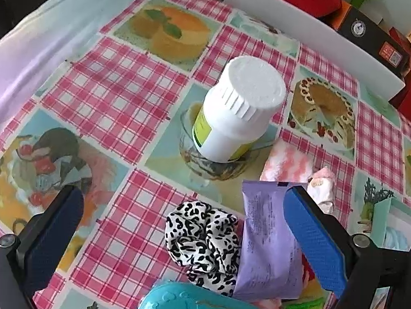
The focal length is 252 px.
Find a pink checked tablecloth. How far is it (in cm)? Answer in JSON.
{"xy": [117, 90], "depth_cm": 25.6}
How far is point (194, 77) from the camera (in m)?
0.287
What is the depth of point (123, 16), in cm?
31.8
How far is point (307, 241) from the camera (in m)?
0.081
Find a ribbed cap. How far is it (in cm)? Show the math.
Position in the image: (236, 110)
Edge pixels: (223, 70), (279, 108)
Size in the image = √((279 − 223)² + (108 − 70)²) = 68 px
Actual size ≈ 4.6 cm
Depth = focal length × actual size / size in the image = 252 × 4.6 / 68 = 17.0 cm
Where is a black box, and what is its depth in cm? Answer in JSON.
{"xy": [371, 40], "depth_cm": 33.9}
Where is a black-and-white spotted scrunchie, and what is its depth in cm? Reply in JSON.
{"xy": [203, 246], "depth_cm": 17.0}
